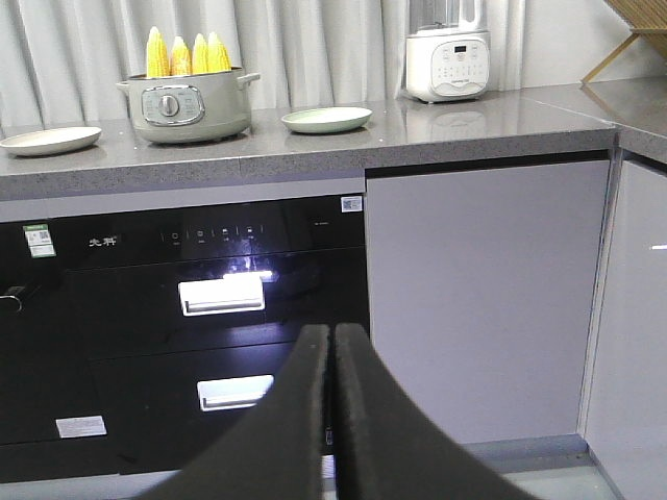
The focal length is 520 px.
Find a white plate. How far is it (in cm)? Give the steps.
Pixel: (352, 117)
Endpoints: (281, 120), (367, 120)
Apparent size = 367 - 281 = 86 px
Physical size ≈ 19.0 cm
Depth = focal length * physical size / apparent size = 520 * 19.0 / 86 = 114.9 cm
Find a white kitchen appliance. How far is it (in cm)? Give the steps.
Pixel: (448, 49)
Endpoints: (406, 51), (489, 51)
Apparent size = 489 - 406 = 83 px
Physical size ≈ 20.8 cm
Depth = focal length * physical size / apparent size = 520 * 20.8 / 83 = 130.3 cm
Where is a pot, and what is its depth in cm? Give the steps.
Pixel: (204, 106)
Endpoints: (130, 111), (249, 102)
Apparent size = sqrt((249 - 130)^2 + (111 - 102)^2) = 119 px
Physical size ≈ 23.6 cm
Depth = focal length * physical size / apparent size = 520 * 23.6 / 119 = 103.1 cm
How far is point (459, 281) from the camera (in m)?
1.055
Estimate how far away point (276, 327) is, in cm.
108.7
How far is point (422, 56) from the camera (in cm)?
132.4
